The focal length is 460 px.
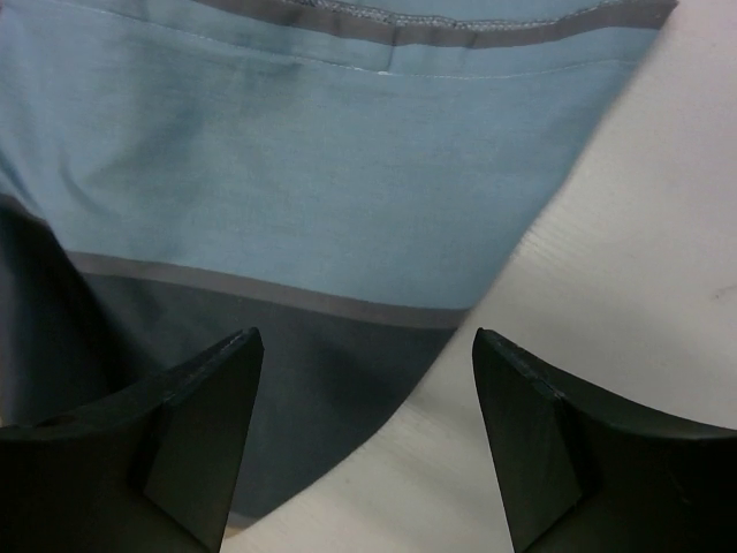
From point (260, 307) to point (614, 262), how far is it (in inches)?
5.82

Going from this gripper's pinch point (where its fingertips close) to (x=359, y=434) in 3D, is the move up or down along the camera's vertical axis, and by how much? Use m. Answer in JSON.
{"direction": "down", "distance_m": 0.051}

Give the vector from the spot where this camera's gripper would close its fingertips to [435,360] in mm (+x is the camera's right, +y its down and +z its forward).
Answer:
(31, 16, 46)

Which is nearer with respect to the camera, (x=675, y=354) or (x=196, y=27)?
(x=675, y=354)

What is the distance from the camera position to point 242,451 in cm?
12.9

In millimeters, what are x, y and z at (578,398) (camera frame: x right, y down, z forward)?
(41, 23, 85)

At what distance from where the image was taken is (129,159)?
0.665ft

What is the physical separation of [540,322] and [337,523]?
12.8cm

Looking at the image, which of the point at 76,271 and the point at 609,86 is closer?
the point at 609,86

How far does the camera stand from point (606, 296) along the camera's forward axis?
179mm

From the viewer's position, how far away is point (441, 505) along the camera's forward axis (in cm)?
19.6

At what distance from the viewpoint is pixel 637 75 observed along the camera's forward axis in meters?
0.175

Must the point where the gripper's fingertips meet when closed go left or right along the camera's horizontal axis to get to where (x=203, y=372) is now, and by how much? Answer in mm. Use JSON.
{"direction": "left", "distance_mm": 36}

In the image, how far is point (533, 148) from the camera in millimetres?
183

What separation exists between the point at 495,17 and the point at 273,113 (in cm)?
10.1

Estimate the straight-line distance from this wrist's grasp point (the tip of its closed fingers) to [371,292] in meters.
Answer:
0.048

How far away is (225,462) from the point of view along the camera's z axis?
0.374 ft

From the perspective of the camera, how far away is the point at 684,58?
0.561ft

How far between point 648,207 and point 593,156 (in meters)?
0.029

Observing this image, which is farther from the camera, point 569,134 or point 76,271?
point 76,271

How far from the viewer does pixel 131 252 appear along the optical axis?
20.8 centimetres

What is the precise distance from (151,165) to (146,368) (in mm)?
93

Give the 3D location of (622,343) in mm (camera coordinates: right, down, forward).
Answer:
(102, 27, 178)

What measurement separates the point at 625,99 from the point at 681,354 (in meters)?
0.101

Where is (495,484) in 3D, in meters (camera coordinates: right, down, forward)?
(0.055, 0.088, 0.190)
